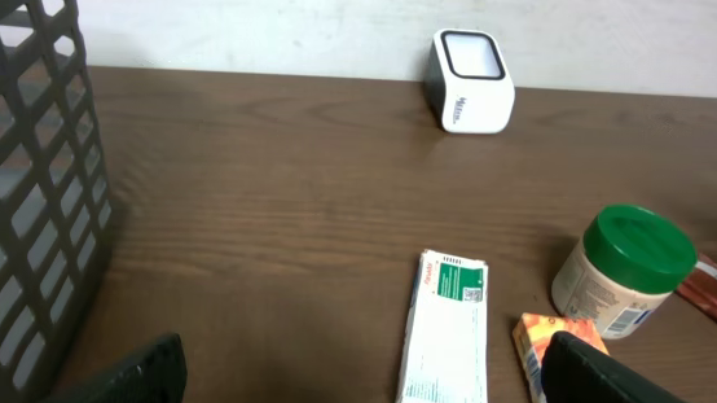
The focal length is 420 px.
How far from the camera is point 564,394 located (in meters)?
0.08

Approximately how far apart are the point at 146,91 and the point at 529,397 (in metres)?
0.53

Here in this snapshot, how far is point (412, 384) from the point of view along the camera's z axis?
0.25m

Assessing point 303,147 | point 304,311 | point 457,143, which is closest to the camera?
point 304,311

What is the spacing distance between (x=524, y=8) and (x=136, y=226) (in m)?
0.55

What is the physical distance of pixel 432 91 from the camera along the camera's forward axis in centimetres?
56.1

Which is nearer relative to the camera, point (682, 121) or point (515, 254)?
point (515, 254)

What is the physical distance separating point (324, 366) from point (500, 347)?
0.13 m

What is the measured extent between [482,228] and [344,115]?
23.0 centimetres

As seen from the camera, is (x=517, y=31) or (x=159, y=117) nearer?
(x=159, y=117)

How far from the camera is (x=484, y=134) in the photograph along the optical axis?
532 millimetres

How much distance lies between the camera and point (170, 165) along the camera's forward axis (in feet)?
1.39

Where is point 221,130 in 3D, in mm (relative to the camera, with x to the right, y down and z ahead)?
(-155, -80, 478)

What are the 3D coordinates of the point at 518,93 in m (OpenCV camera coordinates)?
(0.242, -0.162, 0.632)

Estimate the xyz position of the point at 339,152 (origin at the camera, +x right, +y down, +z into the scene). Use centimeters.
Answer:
(-2.1, -5.4, 46.9)

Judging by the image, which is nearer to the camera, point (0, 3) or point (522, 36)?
point (0, 3)

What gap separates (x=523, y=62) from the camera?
0.63 metres

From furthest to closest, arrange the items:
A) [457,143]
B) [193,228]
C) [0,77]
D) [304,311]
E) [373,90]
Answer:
[373,90] → [457,143] → [193,228] → [304,311] → [0,77]

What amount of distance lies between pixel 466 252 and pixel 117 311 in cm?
27.9

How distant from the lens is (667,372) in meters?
0.30

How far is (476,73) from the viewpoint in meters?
0.51

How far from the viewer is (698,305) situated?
1.139 feet

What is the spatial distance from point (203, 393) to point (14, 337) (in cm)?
10.6
